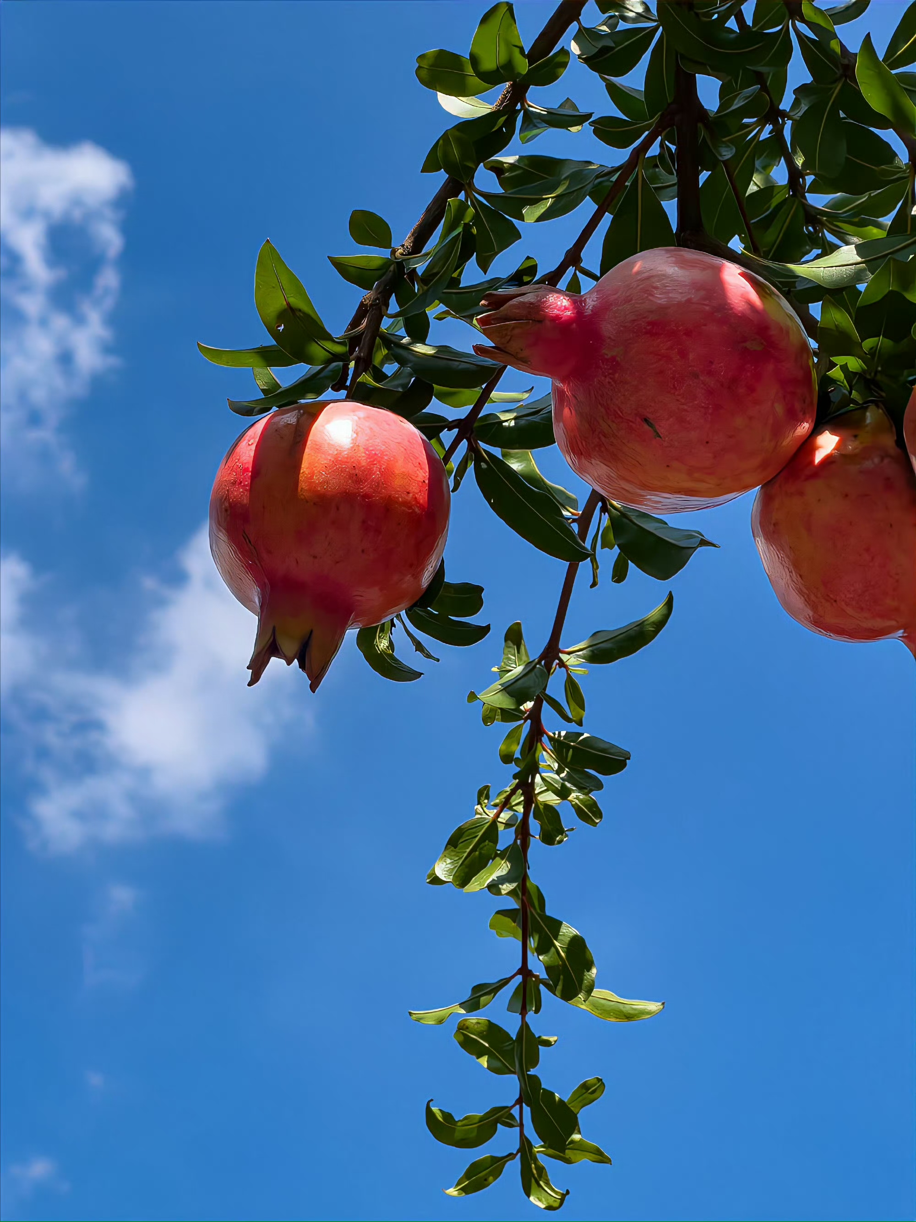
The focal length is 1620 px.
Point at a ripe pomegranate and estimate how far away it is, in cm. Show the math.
Position in the image: (666, 376)
Opposite edges: (478, 318), (812, 423)
Apparent size = √((812 - 478)² + (423 - 318)²) = 350 px
Physical size ≈ 10.7 cm
Depth = focal length · physical size / apparent size = 1620 · 10.7 / 350 = 49.5 cm
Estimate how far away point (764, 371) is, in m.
0.485
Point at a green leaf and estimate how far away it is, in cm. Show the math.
Position in the image: (291, 312)
Opposite edges: (258, 253), (323, 363)
Apparent size = √((323 - 258)² + (363 - 253)²) = 128 px
Physical size ≈ 4.6 cm
Depth = focal length · physical size / apparent size = 1620 · 4.6 / 128 = 58.2 cm
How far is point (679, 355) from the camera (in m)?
0.482
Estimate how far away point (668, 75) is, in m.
0.588
